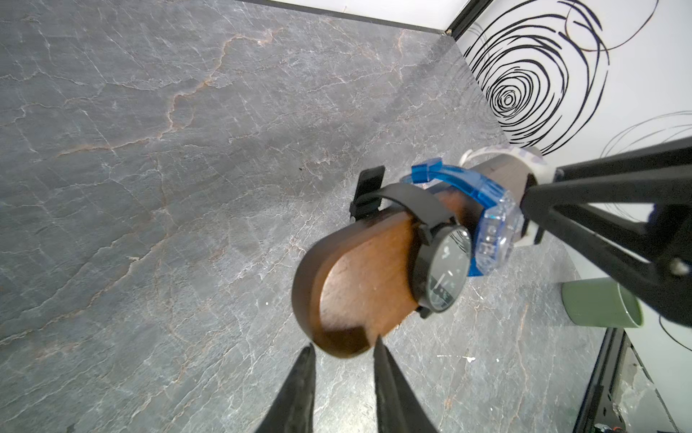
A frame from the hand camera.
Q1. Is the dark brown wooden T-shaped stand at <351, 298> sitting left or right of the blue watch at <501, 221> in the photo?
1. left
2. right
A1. 1

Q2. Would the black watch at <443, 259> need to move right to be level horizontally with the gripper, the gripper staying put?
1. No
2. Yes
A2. 1

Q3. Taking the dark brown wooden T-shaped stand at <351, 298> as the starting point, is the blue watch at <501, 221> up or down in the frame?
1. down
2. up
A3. 2

